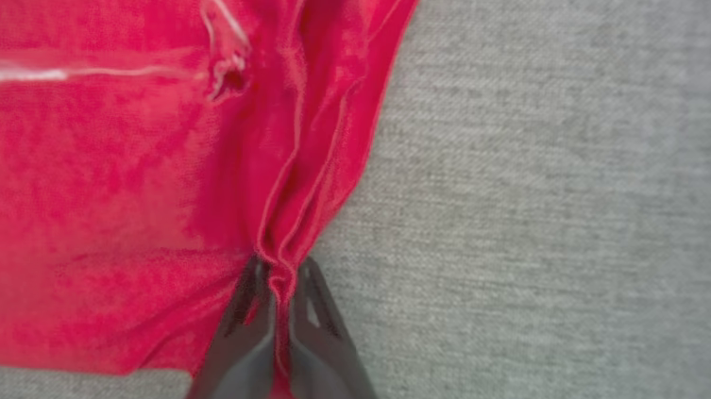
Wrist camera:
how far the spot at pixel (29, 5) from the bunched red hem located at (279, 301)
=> 8.3 cm
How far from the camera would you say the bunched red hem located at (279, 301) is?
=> 8.6 cm
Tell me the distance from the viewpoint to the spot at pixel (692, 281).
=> 10.3 cm
